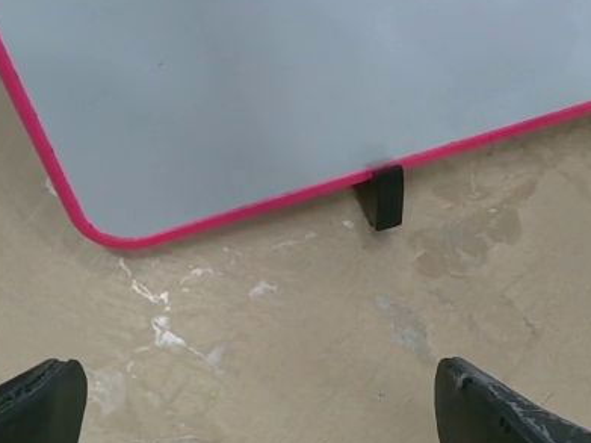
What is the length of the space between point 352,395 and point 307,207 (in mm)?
90

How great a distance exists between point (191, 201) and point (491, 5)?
0.143 m

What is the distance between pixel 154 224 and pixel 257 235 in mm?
53

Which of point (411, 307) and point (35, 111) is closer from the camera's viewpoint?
point (35, 111)

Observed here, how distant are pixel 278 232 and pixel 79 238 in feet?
0.301

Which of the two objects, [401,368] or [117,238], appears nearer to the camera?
[117,238]

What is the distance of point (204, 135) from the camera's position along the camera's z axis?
0.257 m

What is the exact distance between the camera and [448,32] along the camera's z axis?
0.260 meters

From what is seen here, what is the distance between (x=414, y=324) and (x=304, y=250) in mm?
63

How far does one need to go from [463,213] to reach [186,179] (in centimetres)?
13.8

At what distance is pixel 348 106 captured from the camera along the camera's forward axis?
0.874 ft

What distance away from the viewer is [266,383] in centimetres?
29.5

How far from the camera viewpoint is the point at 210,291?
29.9cm

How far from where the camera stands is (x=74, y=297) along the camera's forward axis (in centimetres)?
29.2

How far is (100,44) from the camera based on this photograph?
8.94 inches

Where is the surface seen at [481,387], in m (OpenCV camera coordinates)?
(0.034, 0.030, 0.117)

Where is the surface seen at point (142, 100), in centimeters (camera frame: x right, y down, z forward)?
(-5.6, -4.4, 24.2)

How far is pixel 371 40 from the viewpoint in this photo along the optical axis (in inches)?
9.96

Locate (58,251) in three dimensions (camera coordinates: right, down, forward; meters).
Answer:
(-0.108, 0.014, 0.295)

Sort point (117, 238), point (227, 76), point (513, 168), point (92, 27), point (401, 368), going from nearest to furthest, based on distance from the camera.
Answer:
1. point (92, 27)
2. point (227, 76)
3. point (117, 238)
4. point (401, 368)
5. point (513, 168)

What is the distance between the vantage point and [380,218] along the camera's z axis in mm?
291

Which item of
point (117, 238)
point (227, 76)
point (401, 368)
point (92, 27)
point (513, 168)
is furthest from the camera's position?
point (513, 168)

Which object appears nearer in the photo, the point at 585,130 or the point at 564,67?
the point at 564,67
